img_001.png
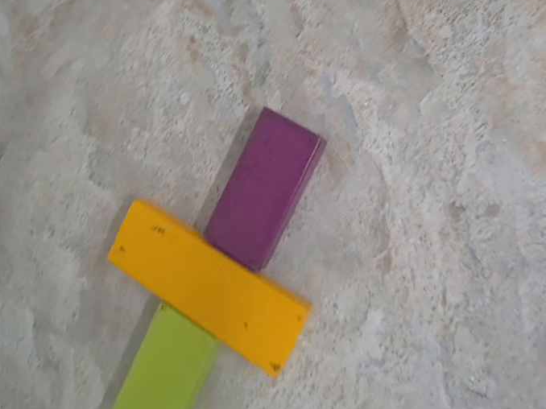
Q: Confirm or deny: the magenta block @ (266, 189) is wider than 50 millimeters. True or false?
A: False.
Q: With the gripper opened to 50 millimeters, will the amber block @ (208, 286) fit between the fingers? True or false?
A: True.
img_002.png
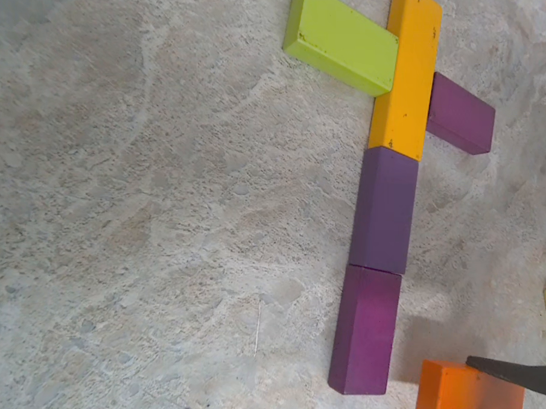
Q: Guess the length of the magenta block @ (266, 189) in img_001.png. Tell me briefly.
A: Physically, the magenta block @ (266, 189) in img_001.png is about 59 millimeters in length.
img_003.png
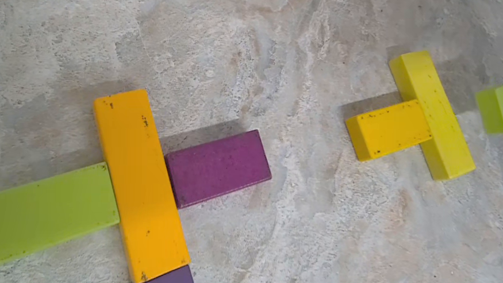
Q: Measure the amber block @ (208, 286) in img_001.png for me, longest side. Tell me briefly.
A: End to end, the amber block @ (208, 286) in img_001.png spans about 88 millimeters.
